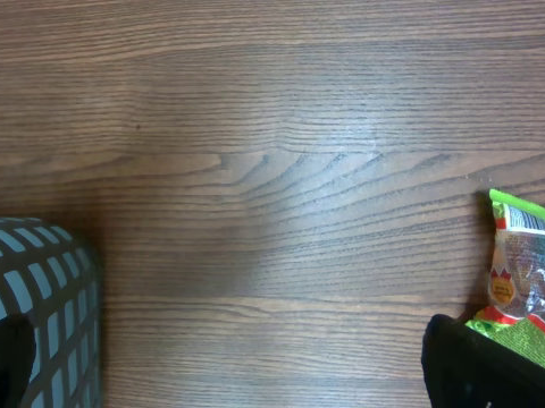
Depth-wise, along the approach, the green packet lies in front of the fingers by 140 millimeters.
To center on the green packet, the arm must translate right.
